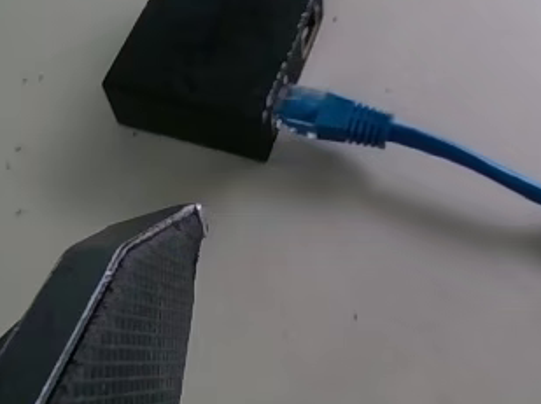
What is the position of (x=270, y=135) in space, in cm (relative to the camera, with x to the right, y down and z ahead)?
(0.0, -1.8, 18.7)

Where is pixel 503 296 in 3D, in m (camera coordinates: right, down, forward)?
(0.059, 0.024, 0.169)

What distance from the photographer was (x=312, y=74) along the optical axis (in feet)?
0.675

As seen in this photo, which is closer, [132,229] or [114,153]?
[132,229]

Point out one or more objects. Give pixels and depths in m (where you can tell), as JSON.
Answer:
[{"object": "cable", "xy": [491, 174]}, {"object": "box", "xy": [221, 49], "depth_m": 0.187}]

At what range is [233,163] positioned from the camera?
0.634 ft

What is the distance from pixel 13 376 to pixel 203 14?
144 millimetres

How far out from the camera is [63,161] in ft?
0.652

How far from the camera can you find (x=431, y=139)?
0.179 metres

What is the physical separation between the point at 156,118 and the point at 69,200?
3.2 cm

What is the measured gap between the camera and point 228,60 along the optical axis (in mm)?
186

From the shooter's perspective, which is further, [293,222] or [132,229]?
[293,222]

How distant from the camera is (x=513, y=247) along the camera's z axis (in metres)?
0.175

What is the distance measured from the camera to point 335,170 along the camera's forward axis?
18.9 centimetres

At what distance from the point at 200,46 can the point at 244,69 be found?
1.4 centimetres

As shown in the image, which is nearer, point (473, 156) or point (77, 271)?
point (77, 271)

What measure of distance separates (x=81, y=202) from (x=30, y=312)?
0.122 m

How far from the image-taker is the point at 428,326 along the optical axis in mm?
168
